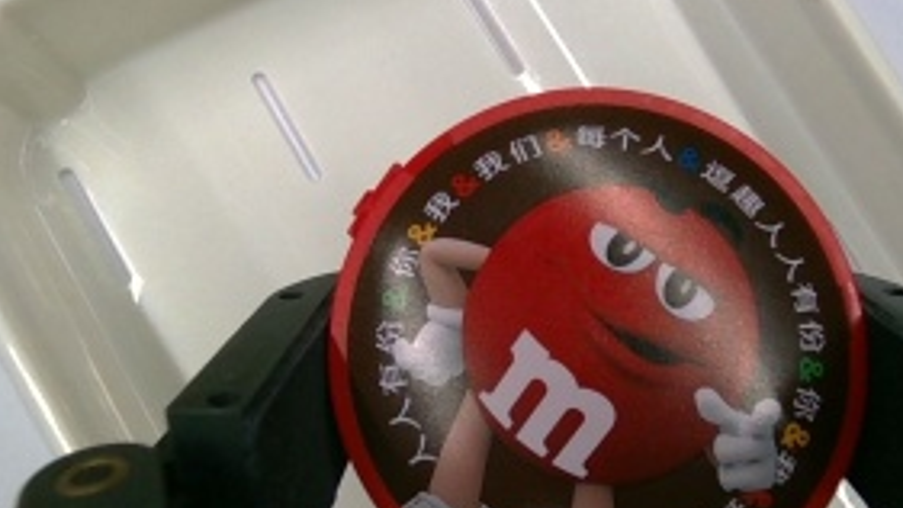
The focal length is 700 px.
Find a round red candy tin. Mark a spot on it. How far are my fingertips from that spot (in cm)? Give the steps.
Where the fingertips would meet: pixel (577, 320), depth ≈ 11.2 cm
Round red candy tin: pixel (596, 352), depth ≈ 8.2 cm
Forward = object depth - fingertip depth = 8.2 - 11.2 = -3.0 cm
Right of the fingertips ≈ 0.0 cm
Down from the fingertips ≈ 0.2 cm
Distance = √(forward² + right² + down²) = √((-3.0)² + 0.0² + 0.2²) = 3.0 cm
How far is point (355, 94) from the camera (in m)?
0.193
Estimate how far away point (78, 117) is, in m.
0.184
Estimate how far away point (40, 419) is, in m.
0.137
